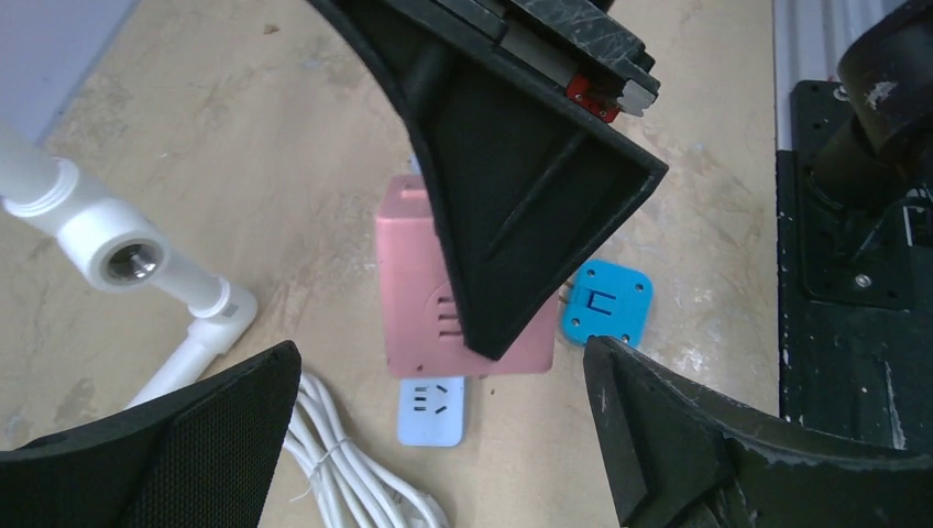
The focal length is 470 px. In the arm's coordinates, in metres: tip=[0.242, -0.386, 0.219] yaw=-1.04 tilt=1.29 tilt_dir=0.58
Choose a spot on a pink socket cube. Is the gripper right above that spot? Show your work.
Pink socket cube: pixel (429, 352)
Spot straight below the gripper: (452, 351)
Offset right in the image ≈ -0.008 m
Offset up in the image ≈ 0.000 m
Image right, in the arm's axes = (cos(yaw), sin(yaw)) = (cos(-1.04), sin(-1.04)) = (0.506, -0.862)
Image up, in the arm's axes = (-sin(yaw), cos(yaw)) = (0.862, 0.506)
Move = offset right × image right + offset up × image up = -0.008 × (0.506, -0.862) + 0.000 × (0.862, 0.506) = (-0.004, 0.007) m
Target = tip + move = (0.242, -0.386) + (-0.004, 0.007) = (0.238, -0.379) m
Length of the move = √((-0.004)² + 0.007²) = 0.008 m
Lined up (within 0.02 m)? 0.008 < 0.02, so yes
